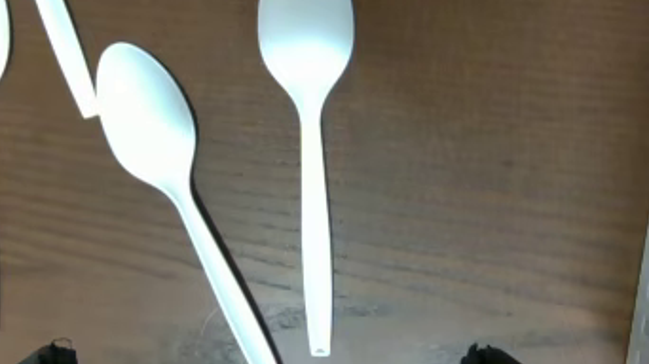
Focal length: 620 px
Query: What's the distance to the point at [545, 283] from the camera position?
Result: 10.0 in.
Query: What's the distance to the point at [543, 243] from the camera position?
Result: 9.9 in.
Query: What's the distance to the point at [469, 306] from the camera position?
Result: 10.1 in.
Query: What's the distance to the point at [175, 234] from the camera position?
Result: 10.1 in.
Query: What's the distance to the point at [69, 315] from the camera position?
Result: 10.4 in.
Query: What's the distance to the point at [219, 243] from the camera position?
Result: 10.1 in.
